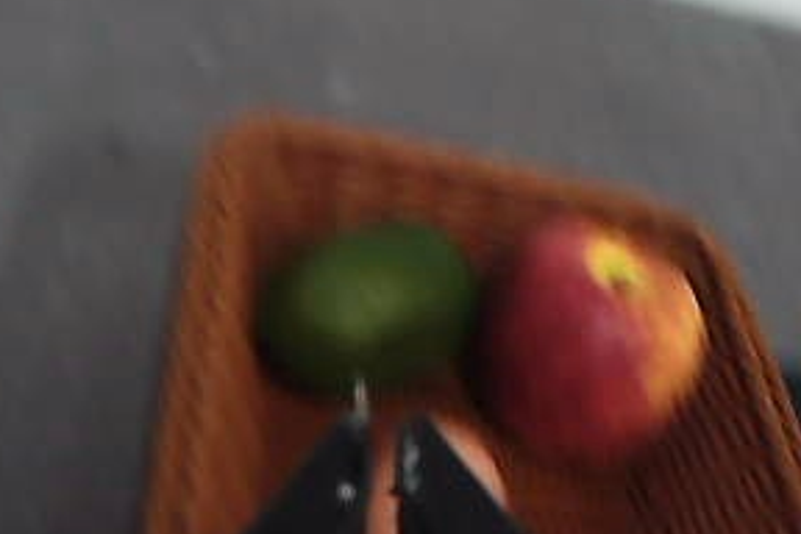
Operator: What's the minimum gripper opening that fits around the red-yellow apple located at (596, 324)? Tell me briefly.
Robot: Around 2.7 in, I'd say.
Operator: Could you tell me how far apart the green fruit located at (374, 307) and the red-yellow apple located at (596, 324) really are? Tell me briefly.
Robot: Around 2.7 in, point to point.
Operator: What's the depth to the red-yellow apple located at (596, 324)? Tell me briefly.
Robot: It's about 15.4 in away.
